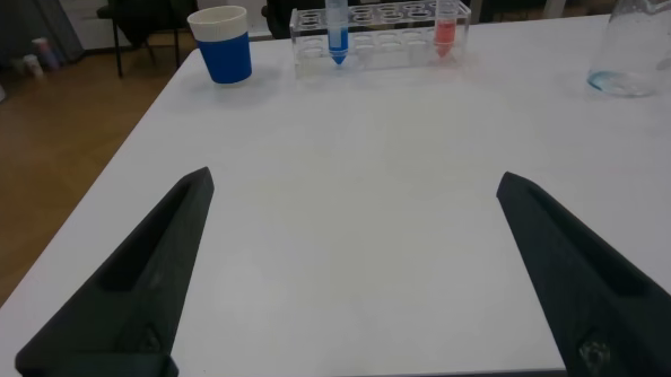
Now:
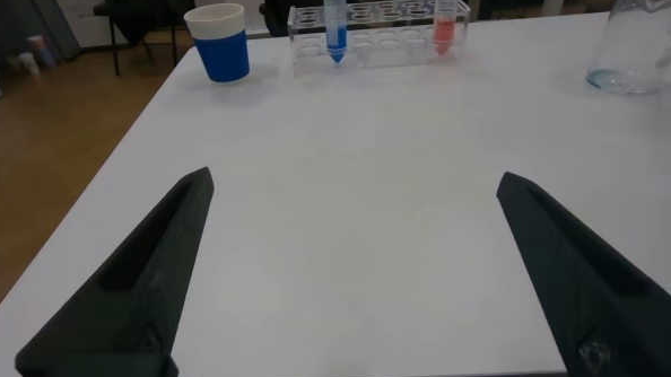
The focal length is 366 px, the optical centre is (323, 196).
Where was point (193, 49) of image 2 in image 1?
[196, 51]
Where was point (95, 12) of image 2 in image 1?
[99, 15]
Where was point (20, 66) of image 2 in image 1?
[24, 68]
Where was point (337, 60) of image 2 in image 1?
[339, 62]
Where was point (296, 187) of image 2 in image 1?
[297, 188]
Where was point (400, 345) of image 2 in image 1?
[400, 345]
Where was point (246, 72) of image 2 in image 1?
[249, 74]
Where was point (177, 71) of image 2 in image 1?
[180, 73]
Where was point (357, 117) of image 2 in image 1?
[358, 119]
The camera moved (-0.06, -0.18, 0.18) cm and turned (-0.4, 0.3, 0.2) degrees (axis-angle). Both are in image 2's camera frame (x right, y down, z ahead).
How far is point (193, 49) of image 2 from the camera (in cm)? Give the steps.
Match in image 1: (196, 51)
Lens distortion: small
Corrected for the turn = (196, 51) rotated by (0.4, -0.3, -0.2) degrees = (193, 48)
Parallax in y = 48 − 49 = -1 px, too small to triangulate
Depth ≈ 62.1 cm
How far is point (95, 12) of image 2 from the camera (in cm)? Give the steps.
Match in image 1: (99, 15)
Lens distortion: small
Corrected for the turn = (99, 15) rotated by (0.4, -0.3, -0.2) degrees = (95, 12)
Parallax in x = 95 − 95 = 0 px, too small to triangulate
Depth ≈ 218.5 cm
